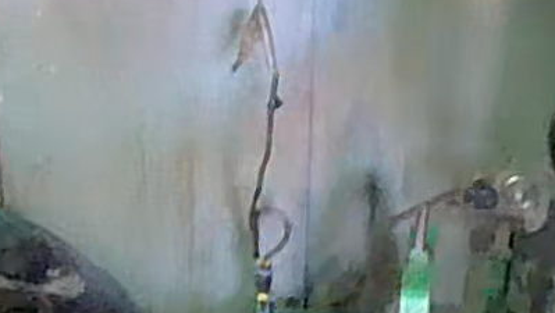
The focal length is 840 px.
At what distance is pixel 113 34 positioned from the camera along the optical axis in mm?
1398

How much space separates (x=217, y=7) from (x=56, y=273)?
502mm

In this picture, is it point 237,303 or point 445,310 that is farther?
point 237,303

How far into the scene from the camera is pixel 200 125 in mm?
1437

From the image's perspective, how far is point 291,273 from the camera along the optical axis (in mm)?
1474

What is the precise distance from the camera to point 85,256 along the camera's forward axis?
5.001 feet

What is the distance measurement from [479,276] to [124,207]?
63.2 centimetres

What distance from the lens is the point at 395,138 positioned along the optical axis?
1.44m

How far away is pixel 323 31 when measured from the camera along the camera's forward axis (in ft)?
4.55

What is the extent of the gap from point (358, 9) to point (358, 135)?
21.3cm

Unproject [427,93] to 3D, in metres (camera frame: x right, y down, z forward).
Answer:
(0.252, -0.105, 1.417)

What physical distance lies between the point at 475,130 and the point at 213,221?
0.48 meters

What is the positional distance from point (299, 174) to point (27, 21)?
1.712 feet

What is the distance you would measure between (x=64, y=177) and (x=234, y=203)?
307mm

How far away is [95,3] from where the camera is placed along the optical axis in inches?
54.57

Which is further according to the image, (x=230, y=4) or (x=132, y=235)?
(x=132, y=235)

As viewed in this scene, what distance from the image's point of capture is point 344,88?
4.657 feet

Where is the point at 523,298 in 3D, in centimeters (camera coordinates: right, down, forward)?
(42.4, 24.5, 144.1)

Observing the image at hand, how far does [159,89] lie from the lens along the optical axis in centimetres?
142.6

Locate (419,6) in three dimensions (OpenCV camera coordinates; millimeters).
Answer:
(230, -243, 1373)
